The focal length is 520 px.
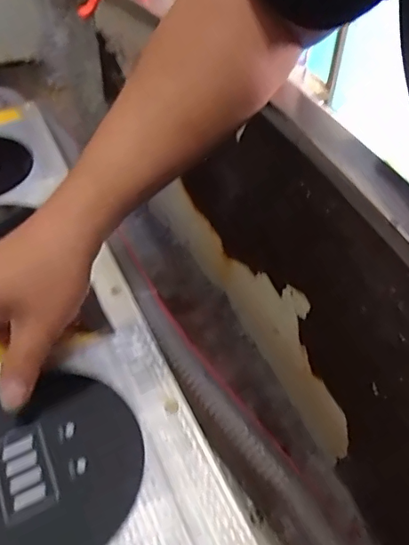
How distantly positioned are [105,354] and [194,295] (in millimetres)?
278

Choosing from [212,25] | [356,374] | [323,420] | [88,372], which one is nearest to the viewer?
[212,25]

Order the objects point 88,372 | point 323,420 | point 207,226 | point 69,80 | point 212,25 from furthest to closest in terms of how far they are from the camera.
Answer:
point 69,80 → point 207,226 → point 323,420 → point 88,372 → point 212,25

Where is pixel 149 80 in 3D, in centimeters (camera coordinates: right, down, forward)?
(-3.6, -12.7, 33.4)

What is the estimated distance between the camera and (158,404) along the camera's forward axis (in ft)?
1.226

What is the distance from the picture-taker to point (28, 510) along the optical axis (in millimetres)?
326

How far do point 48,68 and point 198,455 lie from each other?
2.220ft

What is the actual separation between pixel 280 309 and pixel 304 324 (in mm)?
40

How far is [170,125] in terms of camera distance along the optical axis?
33.8 cm

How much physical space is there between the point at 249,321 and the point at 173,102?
13.31 inches

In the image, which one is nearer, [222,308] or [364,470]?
[364,470]

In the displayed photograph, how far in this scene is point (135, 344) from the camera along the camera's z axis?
1.339ft

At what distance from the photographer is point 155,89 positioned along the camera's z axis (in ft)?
1.084

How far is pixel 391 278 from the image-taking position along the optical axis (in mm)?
347

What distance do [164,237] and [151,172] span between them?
0.391 m

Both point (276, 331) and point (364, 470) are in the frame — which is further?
point (276, 331)

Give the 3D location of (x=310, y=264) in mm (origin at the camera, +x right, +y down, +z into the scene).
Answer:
(91, -7, 440)

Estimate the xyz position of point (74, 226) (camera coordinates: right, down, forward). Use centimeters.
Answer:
(-8.5, -3.1, 34.3)

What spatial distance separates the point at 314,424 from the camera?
1.753 feet

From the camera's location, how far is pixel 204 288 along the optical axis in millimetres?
667

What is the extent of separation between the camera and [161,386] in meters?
0.383

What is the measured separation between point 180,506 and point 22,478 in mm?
98

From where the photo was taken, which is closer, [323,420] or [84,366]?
[84,366]
